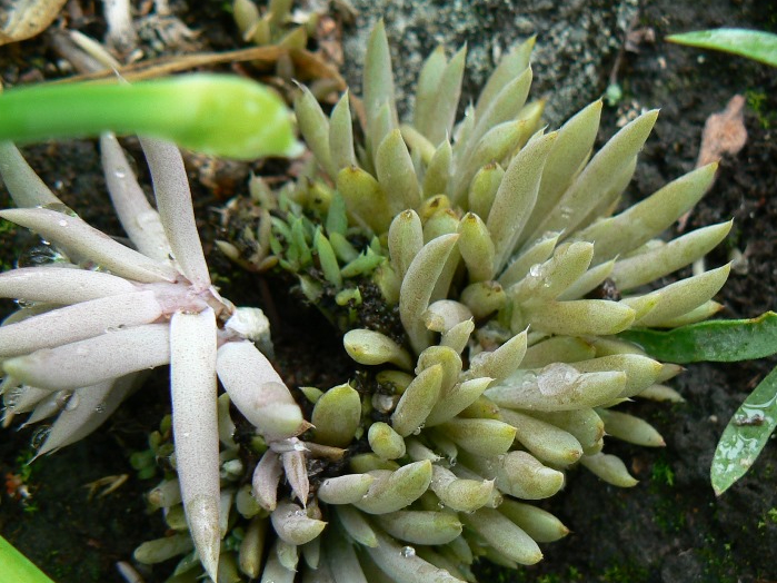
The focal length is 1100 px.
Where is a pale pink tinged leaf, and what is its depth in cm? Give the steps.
Position in the image: (197, 430)
Endpoints: (192, 316), (211, 580)
Size in the image = sqrt((211 - 192)^2 + (580 - 316)^2) = 265 px
True size: about 3.9 cm
Depth = focal length * true size / size in the image = 1100 * 3.9 / 265 = 16.2 cm
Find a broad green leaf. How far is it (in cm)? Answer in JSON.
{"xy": [774, 323], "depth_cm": 18.2}
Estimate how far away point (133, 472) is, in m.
0.206
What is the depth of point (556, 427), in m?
0.184
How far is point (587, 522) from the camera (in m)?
0.211
